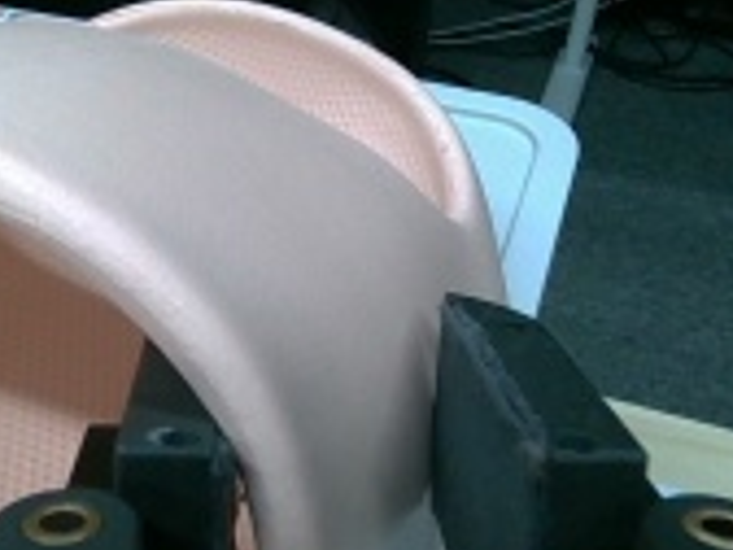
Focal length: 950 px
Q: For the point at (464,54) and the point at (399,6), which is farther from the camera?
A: point at (464,54)
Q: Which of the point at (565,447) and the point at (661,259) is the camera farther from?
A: point at (661,259)
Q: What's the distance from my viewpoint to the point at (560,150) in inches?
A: 9.3
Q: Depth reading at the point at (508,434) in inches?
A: 3.1
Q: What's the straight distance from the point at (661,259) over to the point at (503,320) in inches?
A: 59.7
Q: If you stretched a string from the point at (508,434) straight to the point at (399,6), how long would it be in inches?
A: 63.3
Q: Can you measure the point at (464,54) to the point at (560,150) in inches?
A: 71.9
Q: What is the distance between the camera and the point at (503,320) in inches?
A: 3.9
